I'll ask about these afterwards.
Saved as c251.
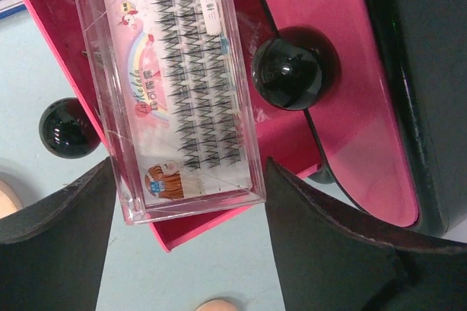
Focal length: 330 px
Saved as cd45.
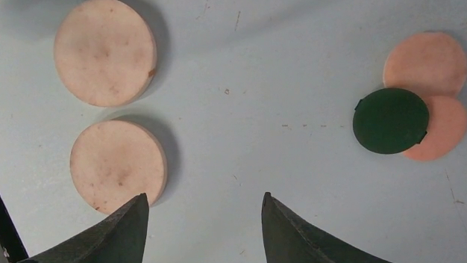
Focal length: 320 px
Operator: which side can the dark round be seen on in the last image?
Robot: Right
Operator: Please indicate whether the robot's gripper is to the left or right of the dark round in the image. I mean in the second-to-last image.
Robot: Right
